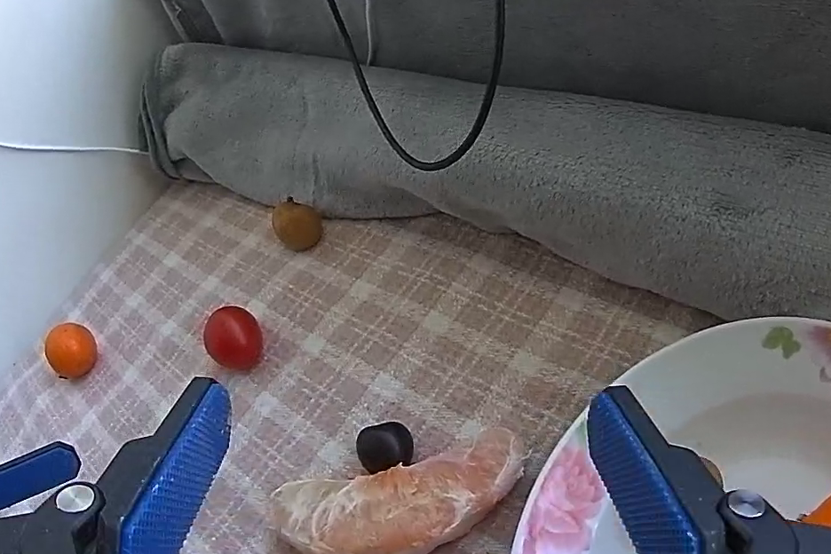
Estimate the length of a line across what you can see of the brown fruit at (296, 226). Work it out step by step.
Physical size ≈ 3.1 cm
Edges: (270, 217), (322, 235)
Apparent size = √((322 - 270)² + (235 - 217)²) = 55 px
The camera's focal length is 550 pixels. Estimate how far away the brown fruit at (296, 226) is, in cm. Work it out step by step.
Distance from the camera = focal length · physical size / apparent size = 550 · 3.1 / 55 = 31.0 cm
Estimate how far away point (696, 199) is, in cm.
18.1
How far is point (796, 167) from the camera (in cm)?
16.2
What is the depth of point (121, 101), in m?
0.380
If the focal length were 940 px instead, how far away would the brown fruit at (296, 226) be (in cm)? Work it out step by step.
Distance from the camera = focal length · physical size / apparent size = 940 · 3.1 / 55 = 53.0 cm
